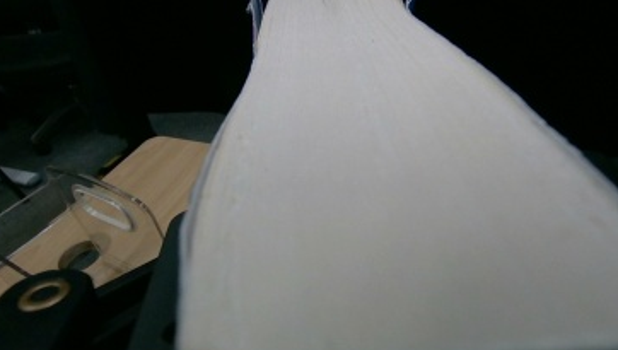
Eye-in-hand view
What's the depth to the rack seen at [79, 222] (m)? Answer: 0.38 m
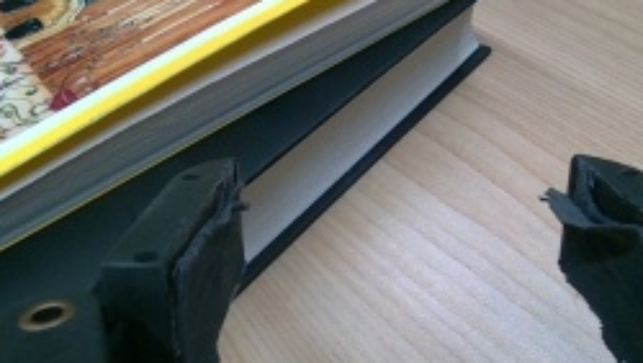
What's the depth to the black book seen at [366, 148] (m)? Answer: 0.19 m
